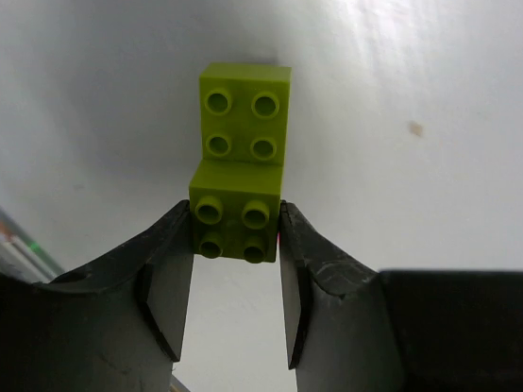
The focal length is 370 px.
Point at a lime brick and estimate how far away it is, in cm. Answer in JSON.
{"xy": [235, 196], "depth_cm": 12.3}
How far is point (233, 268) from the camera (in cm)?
21.8
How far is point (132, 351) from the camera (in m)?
0.07
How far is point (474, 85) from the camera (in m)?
0.16
